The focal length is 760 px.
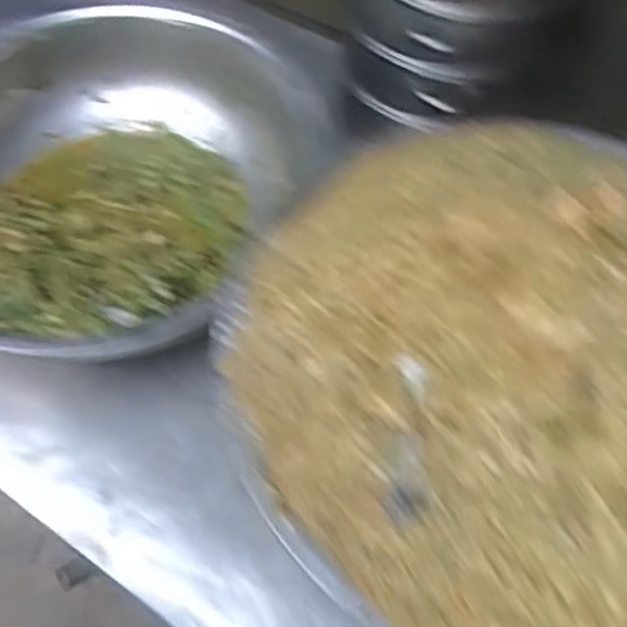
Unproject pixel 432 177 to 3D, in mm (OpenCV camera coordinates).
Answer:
(82, -94, 525)

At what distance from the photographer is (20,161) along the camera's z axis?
0.750m

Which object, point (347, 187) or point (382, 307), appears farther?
point (347, 187)

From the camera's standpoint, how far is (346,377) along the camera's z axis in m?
0.464

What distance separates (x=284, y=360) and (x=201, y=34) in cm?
40.1

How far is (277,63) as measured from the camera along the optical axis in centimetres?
69.0

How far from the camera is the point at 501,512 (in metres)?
0.430

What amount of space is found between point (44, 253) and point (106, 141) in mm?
188

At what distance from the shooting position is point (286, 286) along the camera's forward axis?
0.502 meters

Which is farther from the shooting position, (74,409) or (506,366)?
(74,409)

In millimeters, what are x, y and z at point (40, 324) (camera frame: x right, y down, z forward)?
(-220, 9, 605)

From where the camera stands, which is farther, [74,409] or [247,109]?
[247,109]

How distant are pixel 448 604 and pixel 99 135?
57.0cm

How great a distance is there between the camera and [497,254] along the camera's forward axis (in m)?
0.430

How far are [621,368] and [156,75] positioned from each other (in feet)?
1.729

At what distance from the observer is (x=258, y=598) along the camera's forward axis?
0.558 metres

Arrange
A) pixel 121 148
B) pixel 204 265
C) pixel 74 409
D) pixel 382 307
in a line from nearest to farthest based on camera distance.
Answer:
1. pixel 382 307
2. pixel 74 409
3. pixel 204 265
4. pixel 121 148

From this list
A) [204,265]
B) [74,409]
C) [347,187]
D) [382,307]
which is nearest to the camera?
[382,307]

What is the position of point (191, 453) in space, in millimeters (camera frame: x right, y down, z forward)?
(-95, 109, 597)

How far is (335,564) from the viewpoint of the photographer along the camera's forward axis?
0.445 meters

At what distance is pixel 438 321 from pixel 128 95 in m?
0.457

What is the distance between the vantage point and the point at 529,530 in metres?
0.427

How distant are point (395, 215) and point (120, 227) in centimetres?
29.7
